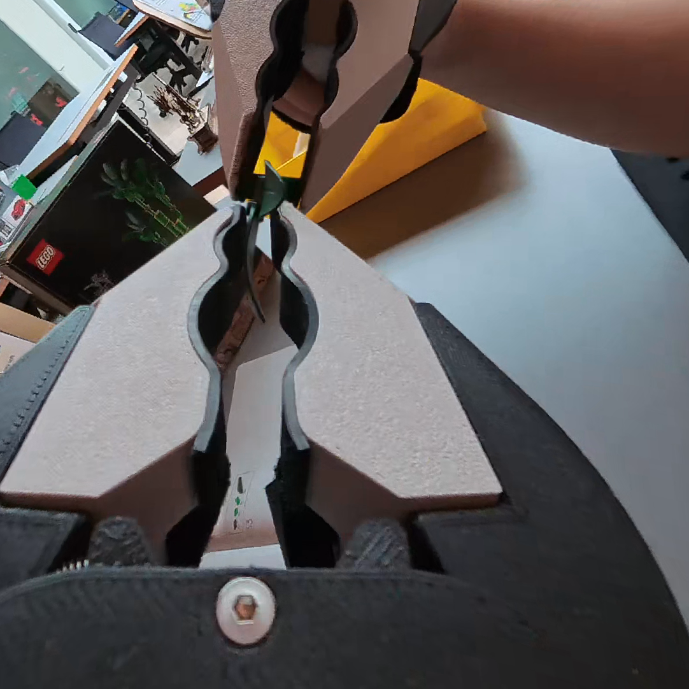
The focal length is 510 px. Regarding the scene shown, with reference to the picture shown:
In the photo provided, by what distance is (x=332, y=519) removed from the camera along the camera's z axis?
0.081 metres

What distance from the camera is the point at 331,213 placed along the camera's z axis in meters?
0.629

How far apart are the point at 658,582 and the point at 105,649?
5.8 cm

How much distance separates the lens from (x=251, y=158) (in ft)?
0.483

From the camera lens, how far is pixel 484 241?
0.483 metres

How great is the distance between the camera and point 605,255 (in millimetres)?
411

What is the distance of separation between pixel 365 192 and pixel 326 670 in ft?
1.957

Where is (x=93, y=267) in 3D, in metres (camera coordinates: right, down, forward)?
(-0.249, -0.077, 0.465)

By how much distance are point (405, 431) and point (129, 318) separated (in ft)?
0.166

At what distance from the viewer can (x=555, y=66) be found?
0.283 meters

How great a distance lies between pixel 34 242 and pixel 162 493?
1.485ft

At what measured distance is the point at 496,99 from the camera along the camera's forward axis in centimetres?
30.4

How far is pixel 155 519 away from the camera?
7.2 centimetres

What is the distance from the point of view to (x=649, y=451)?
33.8cm

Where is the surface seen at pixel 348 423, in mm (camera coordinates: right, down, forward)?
(0, 10, 77)

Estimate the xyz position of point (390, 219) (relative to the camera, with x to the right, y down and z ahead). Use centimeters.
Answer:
(4.6, -14.6, 57.3)
